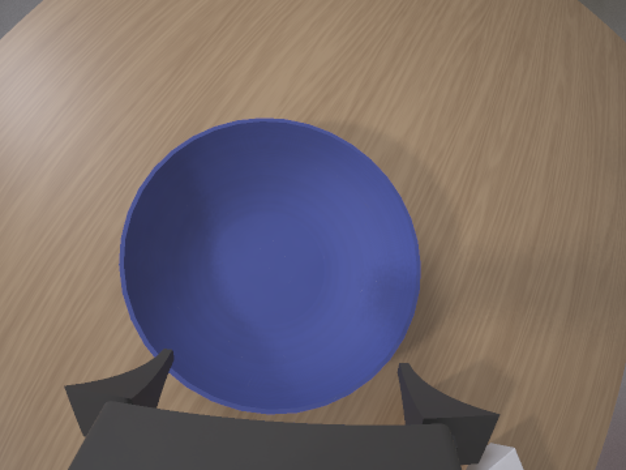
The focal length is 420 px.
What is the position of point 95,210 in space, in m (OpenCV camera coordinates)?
(-0.157, -0.018, 0.278)

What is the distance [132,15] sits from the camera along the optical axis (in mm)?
335

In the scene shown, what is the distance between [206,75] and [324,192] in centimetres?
14.5

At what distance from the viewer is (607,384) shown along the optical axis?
33.2 cm

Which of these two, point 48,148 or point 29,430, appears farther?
point 48,148

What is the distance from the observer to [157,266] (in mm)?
258

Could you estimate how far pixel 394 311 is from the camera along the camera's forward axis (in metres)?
0.271

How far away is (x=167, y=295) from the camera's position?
257mm

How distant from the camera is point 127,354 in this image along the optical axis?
255 millimetres

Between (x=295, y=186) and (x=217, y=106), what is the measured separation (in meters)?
0.095

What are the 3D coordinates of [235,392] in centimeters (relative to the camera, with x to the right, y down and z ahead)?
(-4.5, 9.3, 23.4)

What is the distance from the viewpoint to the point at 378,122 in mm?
354

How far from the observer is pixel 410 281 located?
0.272 metres

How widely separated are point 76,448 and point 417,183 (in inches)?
12.99

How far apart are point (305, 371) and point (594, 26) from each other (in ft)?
2.251
